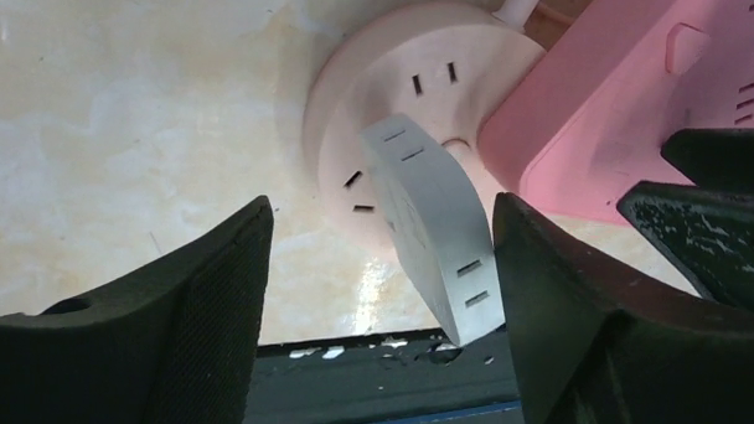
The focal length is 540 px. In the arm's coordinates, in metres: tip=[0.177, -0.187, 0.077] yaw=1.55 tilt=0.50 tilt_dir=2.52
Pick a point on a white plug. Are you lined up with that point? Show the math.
White plug: at (427, 212)
Going straight down, the gripper lands at: (366, 169)
Error right in the image ≈ 0.008 m
Error up in the image ≈ 0.003 m
Image right, in the arm's axes = (cos(yaw), sin(yaw)) = (cos(1.55), sin(1.55)) = (0.021, 1.000)
Image up, in the arm's axes = (-sin(yaw), cos(yaw)) = (-1.000, 0.021)
Move = error right × image right + error up × image up = 0.008 × (0.021, 1.000) + 0.003 × (-1.000, 0.021) = (-0.003, 0.008) m
Target = tip + move = (0.177, -0.187) + (-0.003, 0.008) = (0.174, -0.179) m
Distance to move = √((-0.003)² + 0.008²) = 0.009 m
Lined up (within 0.02 m)? 0.009 < 0.02, so yes
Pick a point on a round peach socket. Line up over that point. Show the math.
Round peach socket: at (397, 86)
Going straight down, the gripper lands at: (366, 169)
Error right in the image ≈ 0.016 m
Error up in the image ≈ 0.019 m
Image right, in the arm's axes = (cos(yaw), sin(yaw)) = (cos(1.55), sin(1.55)) = (0.021, 1.000)
Image up, in the arm's axes = (-sin(yaw), cos(yaw)) = (-1.000, 0.021)
Move = error right × image right + error up × image up = 0.016 × (0.021, 1.000) + 0.019 × (-1.000, 0.021) = (-0.019, 0.016) m
Target = tip + move = (0.177, -0.187) + (-0.019, 0.016) = (0.158, -0.171) m
Distance to move = √((-0.019)² + 0.016²) = 0.025 m
Lined up to begin with (within 0.02 m)? 0.025 ≥ 0.02, so no
